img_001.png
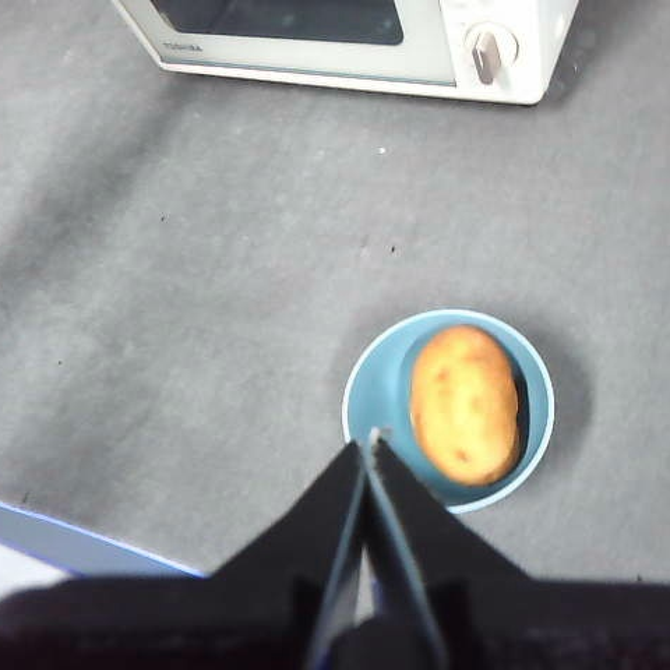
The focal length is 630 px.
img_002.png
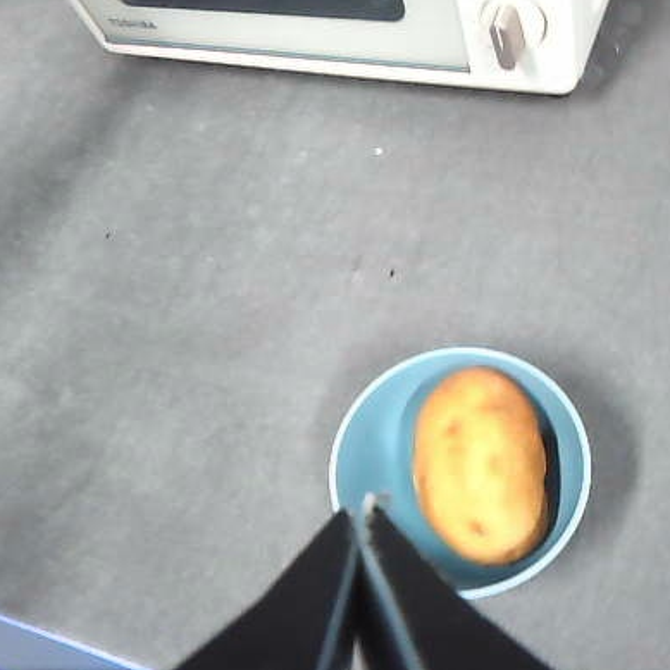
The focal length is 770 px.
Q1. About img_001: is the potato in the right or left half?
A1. right

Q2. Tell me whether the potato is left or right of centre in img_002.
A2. right

